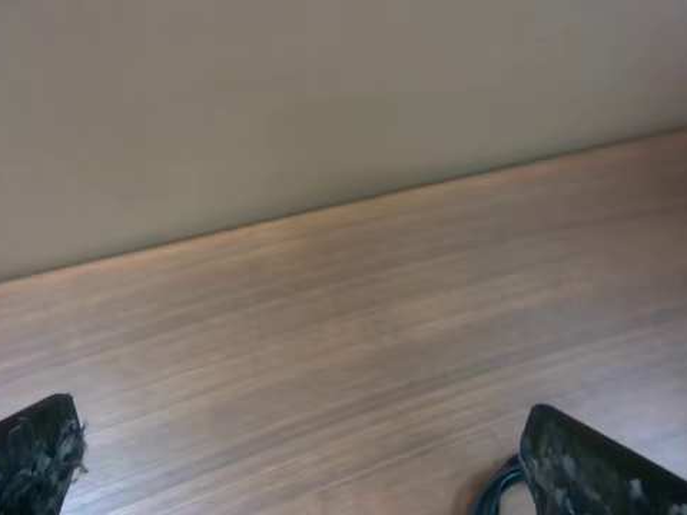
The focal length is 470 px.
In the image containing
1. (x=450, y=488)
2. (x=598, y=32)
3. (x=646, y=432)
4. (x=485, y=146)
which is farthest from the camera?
(x=485, y=146)

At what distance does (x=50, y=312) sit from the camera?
447 millimetres

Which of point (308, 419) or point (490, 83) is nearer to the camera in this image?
point (308, 419)

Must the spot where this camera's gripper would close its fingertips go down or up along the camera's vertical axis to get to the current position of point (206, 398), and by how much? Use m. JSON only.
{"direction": "down", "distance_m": 0.096}

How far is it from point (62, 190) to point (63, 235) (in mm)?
66

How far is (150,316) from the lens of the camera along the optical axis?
0.46 meters

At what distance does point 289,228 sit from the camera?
52.7 cm

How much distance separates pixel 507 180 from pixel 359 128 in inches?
8.84

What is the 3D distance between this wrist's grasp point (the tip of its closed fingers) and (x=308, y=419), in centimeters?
34.5

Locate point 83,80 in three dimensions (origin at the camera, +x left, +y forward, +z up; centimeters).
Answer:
(19.3, 32.8, 13.1)

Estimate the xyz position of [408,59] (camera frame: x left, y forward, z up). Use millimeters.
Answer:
(-57, 422, 178)

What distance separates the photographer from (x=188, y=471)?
0.39 meters

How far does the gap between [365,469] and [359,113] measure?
0.33 m

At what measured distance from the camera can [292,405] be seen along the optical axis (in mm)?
425

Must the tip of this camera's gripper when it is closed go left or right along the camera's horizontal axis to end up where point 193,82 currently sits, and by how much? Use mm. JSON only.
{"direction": "left", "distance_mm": 112}

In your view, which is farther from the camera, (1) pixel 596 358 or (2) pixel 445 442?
(1) pixel 596 358

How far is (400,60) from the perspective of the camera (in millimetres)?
420

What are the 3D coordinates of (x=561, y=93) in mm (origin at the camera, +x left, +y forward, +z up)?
(-244, 540, 185)

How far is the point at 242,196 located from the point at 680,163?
0.57m

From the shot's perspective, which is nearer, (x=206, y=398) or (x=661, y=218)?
(x=206, y=398)

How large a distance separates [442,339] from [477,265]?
101 mm

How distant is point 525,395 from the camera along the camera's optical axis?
17.78 inches

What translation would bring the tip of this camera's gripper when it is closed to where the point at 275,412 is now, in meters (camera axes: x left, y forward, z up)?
(0.054, 0.324, -0.108)

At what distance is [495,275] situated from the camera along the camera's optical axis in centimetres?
51.9

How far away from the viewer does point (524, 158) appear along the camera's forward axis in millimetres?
623

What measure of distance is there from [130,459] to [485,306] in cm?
37.1

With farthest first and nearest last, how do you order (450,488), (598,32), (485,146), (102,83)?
(485,146), (598,32), (450,488), (102,83)
